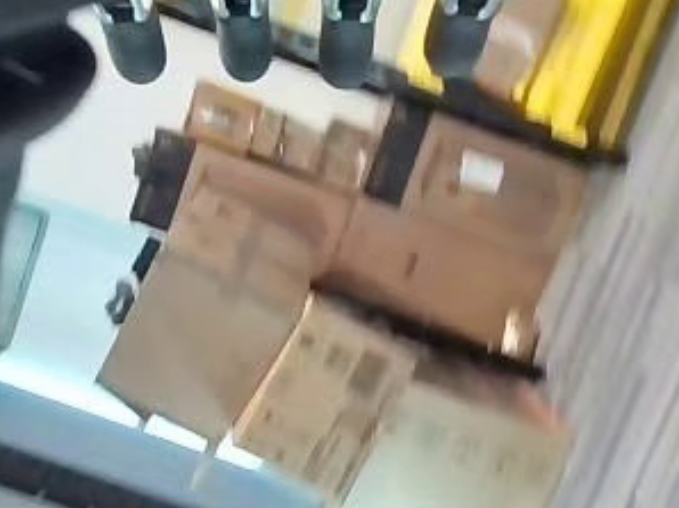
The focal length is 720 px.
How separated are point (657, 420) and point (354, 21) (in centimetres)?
143.0

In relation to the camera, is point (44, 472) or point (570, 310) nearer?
point (44, 472)

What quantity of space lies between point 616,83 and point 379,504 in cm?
112.4

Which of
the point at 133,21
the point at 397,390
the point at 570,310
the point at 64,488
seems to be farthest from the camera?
the point at 570,310

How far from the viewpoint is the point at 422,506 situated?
1.52 metres

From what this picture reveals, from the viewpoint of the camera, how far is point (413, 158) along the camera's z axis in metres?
1.87

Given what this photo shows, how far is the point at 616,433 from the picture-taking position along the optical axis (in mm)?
1543

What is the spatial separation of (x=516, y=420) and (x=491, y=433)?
0.07 m

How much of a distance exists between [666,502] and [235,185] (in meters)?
1.16

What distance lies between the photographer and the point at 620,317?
1.66m

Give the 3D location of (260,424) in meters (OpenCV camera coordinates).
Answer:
(-0.160, 0.341, 1.443)

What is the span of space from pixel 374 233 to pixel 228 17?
1.72 metres

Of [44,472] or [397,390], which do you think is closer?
[44,472]

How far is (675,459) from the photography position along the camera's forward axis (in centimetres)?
136.7

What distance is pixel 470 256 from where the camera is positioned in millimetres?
1931

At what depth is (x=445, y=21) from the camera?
186 mm

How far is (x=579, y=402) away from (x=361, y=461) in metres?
0.54

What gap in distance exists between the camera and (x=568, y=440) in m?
1.68

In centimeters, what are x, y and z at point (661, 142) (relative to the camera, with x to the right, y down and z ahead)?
(72.6, -25.8, 172.7)

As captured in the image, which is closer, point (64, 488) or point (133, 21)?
point (133, 21)

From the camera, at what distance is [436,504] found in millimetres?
1527

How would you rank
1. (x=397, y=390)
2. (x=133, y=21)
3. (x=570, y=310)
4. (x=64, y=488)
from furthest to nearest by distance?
1. (x=570, y=310)
2. (x=397, y=390)
3. (x=64, y=488)
4. (x=133, y=21)

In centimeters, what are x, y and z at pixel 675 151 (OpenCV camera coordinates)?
(73.0, -22.9, 167.1)
